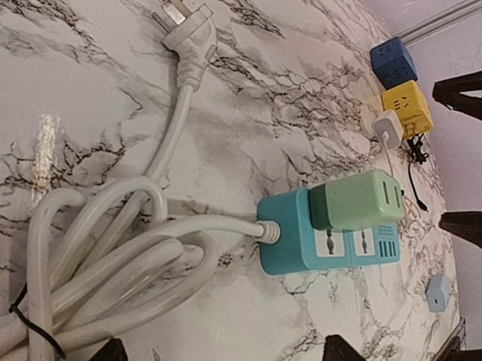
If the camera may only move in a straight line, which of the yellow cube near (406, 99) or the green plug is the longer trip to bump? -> The yellow cube.
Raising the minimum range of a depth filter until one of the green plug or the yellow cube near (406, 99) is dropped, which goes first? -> The green plug.
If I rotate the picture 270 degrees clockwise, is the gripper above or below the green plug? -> Below.
